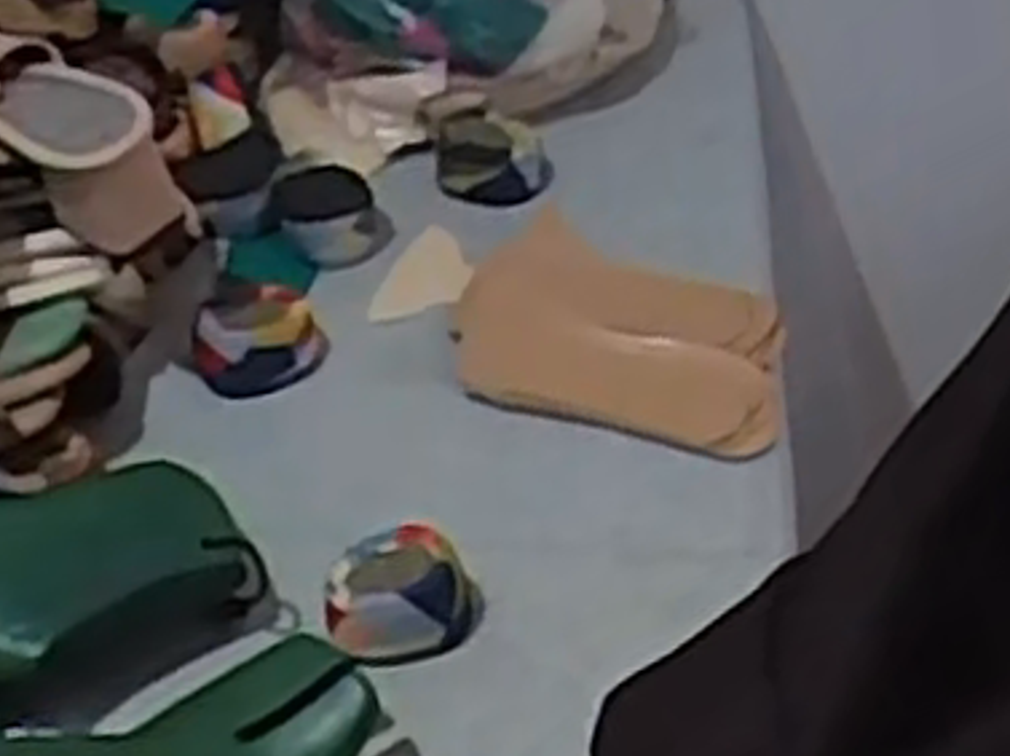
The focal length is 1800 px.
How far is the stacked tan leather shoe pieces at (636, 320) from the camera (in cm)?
94.1
